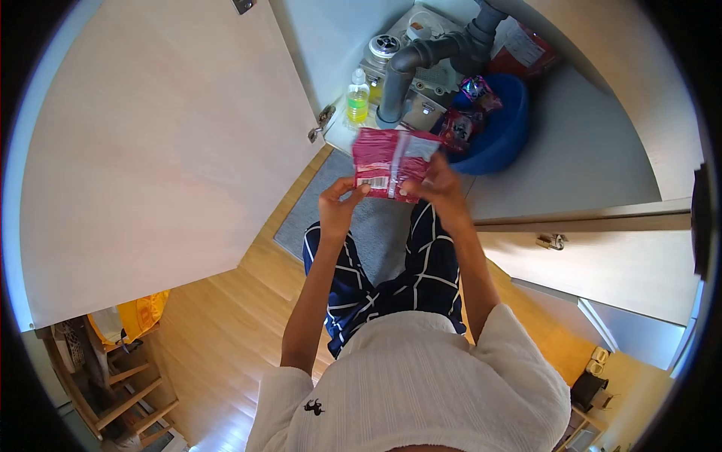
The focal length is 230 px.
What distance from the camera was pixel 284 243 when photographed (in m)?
0.789

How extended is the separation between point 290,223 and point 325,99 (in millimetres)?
439

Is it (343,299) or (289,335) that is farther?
(343,299)

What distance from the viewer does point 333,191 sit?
37.1cm

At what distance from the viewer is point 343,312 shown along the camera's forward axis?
1.686ft

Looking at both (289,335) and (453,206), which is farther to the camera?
(289,335)

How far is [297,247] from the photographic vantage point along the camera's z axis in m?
0.792

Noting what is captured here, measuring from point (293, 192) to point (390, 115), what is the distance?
440mm

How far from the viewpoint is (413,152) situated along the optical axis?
0.972 feet

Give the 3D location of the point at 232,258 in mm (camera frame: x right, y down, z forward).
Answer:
(-344, 101, 579)

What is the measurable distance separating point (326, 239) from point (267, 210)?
333 millimetres

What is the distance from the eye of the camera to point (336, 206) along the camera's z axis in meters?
0.362

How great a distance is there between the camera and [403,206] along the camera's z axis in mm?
770

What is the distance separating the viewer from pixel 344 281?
21.23 inches

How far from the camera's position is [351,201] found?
0.369 m

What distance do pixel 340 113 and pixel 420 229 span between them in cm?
40.4

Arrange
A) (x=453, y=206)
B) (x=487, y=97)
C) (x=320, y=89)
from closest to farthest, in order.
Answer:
(x=453, y=206), (x=320, y=89), (x=487, y=97)

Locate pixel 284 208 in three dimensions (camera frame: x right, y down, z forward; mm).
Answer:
(-245, -47, 779)

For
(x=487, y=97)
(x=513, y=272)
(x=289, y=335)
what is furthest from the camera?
(x=513, y=272)

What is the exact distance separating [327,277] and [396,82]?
13.85 inches

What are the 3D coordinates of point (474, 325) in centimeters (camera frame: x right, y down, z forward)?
(20.6, 17.9, 33.4)

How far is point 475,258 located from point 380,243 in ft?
1.542
